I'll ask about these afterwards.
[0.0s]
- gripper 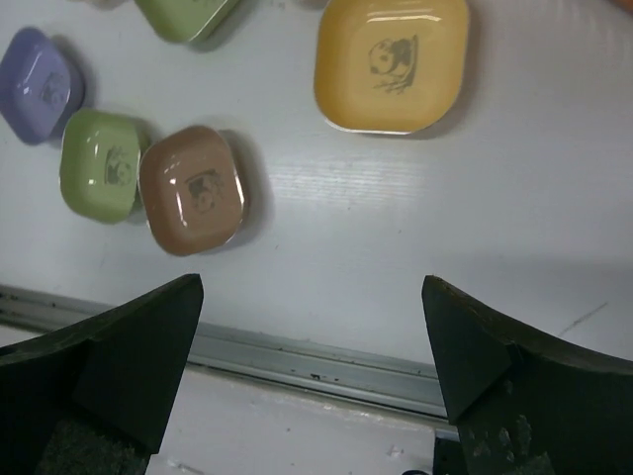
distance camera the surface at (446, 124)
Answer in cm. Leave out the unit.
37.7
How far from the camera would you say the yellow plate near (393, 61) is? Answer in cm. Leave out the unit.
38.9
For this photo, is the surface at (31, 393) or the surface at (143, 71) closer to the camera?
surface at (31, 393)
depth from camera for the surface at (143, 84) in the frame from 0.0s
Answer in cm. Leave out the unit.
51.0
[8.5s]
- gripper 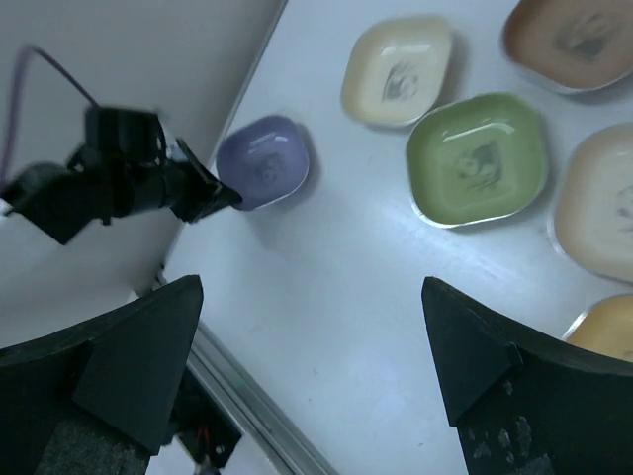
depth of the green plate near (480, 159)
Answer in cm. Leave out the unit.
45.3
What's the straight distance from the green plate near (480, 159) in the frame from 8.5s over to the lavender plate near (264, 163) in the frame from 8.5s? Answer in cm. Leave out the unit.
34.4
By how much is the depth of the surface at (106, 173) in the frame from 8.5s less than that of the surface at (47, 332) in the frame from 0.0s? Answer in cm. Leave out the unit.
22.2
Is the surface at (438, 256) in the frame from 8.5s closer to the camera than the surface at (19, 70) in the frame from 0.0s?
yep
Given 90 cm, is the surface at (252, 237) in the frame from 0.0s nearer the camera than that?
yep
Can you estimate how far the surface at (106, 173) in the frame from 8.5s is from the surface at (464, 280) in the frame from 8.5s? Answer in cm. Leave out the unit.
40.6
